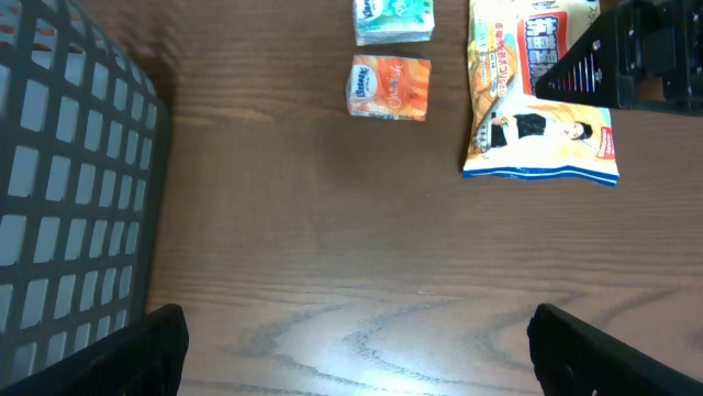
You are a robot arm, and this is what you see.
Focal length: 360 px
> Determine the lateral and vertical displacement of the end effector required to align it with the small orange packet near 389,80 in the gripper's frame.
0.032 metres to the right, 0.025 metres up
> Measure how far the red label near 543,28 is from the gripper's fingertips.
around 0.344 metres
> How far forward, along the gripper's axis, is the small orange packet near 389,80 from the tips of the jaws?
around 0.272 metres
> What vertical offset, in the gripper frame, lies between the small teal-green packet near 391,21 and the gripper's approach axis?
0.075 metres up
